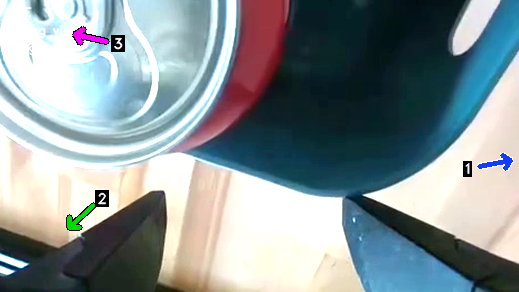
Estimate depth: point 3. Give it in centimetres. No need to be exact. 7 cm.
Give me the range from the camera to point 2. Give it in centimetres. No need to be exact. 24 cm.
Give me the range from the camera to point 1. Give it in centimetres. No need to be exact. 18 cm.
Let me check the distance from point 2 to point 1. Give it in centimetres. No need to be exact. 26 cm.
